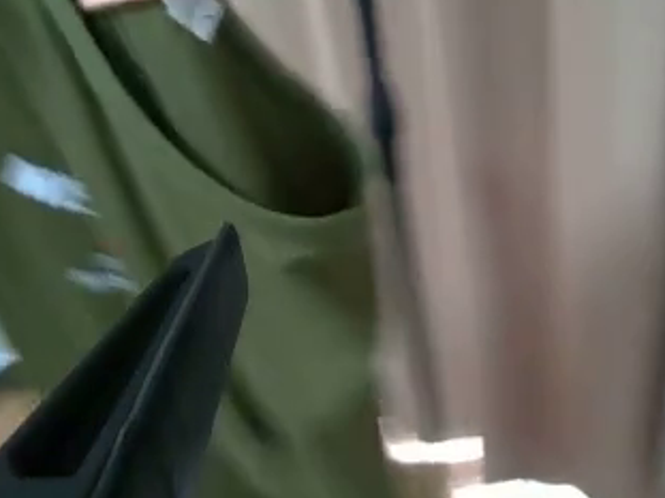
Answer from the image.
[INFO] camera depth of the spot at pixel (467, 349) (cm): 101.5
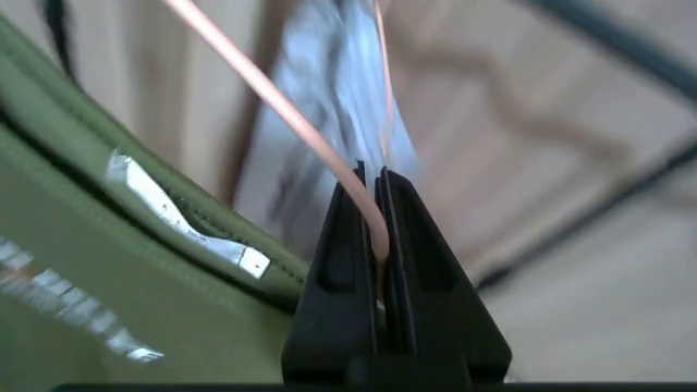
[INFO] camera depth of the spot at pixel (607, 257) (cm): 65.8
